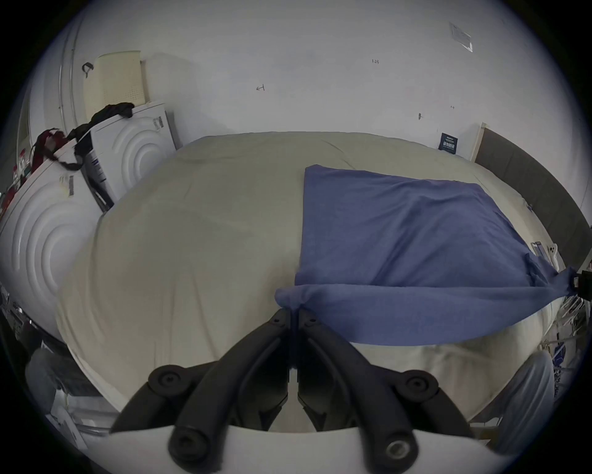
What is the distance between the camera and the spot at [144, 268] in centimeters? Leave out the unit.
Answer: 21.9
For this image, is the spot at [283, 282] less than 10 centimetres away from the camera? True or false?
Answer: False.
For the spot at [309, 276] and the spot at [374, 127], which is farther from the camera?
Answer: spot at [374, 127]
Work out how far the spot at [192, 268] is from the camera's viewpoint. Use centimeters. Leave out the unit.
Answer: 22.3
